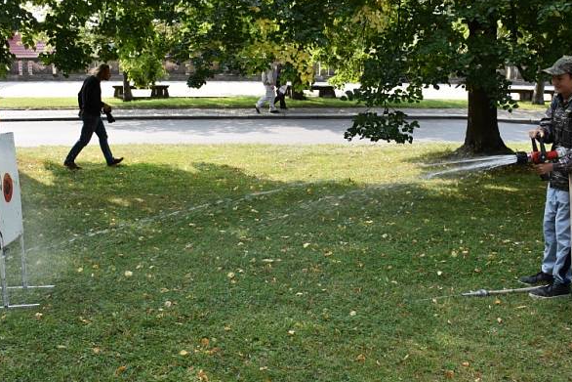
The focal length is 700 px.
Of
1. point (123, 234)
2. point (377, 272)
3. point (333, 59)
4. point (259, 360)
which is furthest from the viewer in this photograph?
point (333, 59)

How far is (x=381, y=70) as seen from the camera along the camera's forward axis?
9034 mm

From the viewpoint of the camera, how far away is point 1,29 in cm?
1051

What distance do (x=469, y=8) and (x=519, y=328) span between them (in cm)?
460

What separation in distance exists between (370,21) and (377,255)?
15.6ft

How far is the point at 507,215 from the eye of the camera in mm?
9270

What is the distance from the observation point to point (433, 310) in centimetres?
593

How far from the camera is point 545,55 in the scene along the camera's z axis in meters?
9.01

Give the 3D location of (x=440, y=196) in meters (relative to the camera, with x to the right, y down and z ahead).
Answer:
(2.31, 0.09, 10.42)

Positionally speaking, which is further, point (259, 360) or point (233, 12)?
point (233, 12)

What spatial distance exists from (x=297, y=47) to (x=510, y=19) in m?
2.89

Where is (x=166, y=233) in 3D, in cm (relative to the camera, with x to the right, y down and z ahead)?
(-144, 50, 839)

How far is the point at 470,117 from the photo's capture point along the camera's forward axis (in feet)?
44.6

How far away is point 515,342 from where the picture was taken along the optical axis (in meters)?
5.30

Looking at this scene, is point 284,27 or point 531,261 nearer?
point 531,261

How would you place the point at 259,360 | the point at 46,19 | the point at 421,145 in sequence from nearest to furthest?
the point at 259,360 < the point at 46,19 < the point at 421,145

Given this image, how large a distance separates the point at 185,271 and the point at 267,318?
4.86 ft

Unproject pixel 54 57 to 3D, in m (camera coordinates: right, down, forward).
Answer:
(-3.56, -2.05, 10.73)

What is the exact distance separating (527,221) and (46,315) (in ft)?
19.7

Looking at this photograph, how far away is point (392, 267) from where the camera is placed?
23.1ft

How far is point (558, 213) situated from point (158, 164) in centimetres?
889

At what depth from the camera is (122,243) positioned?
791 centimetres
